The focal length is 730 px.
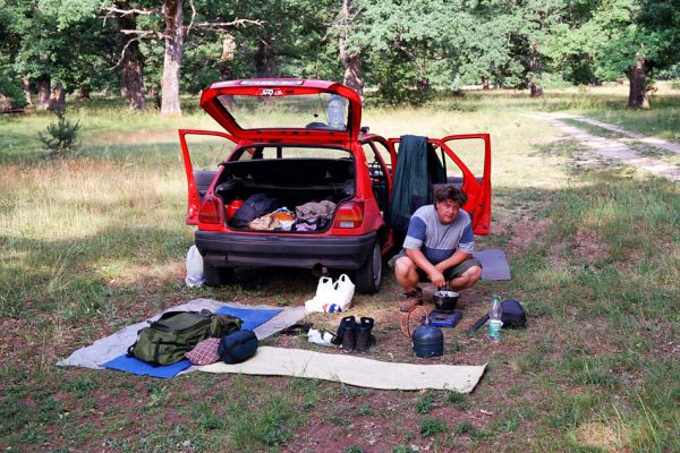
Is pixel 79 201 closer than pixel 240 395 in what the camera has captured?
No

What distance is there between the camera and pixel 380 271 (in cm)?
738

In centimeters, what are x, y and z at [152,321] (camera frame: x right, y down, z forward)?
(-164, 83, 639)

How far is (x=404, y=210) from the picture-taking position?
25.5ft

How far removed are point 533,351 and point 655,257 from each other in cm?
303

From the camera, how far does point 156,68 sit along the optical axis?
47.1 meters

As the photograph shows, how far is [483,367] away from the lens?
510 cm

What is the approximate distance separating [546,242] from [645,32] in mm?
19775

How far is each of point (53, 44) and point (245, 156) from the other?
29.6 m

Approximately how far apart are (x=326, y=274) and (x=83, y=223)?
4.64 m

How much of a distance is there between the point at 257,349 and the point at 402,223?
2627 millimetres

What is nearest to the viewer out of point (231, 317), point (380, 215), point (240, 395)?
point (240, 395)

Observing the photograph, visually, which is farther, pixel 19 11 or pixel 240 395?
pixel 19 11

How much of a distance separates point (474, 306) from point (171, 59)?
27.6m

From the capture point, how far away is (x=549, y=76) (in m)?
46.0

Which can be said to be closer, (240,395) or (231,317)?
(240,395)

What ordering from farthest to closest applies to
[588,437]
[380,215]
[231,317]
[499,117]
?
[499,117], [380,215], [231,317], [588,437]

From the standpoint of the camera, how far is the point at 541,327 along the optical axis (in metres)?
5.96

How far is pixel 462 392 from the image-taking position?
4719 millimetres

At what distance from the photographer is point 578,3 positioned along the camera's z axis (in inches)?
1433

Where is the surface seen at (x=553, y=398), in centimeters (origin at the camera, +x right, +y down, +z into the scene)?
(131, 106, 448)

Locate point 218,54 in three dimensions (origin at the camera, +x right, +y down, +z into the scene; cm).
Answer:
(-738, -1040, 4416)

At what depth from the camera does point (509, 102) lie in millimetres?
43656
